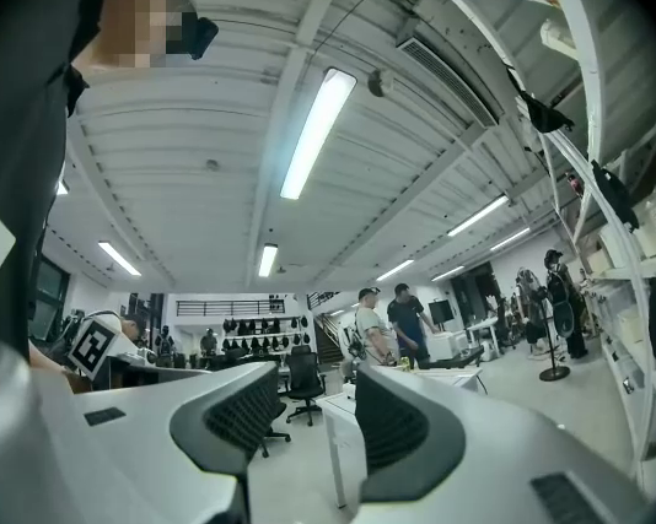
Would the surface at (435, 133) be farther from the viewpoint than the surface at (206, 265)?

no

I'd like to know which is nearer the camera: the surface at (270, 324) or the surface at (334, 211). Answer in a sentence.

Of the surface at (334, 211) and the surface at (270, 324), the one nearer the lens is the surface at (334, 211).

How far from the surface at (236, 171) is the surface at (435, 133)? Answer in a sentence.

Taking depth into account, the surface at (435, 133) and the surface at (236, 171) are 7.3 feet apart.

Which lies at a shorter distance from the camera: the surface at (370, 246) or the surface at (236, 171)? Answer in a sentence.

Between the surface at (370, 246) and the surface at (236, 171), the one more in the foreground is the surface at (236, 171).

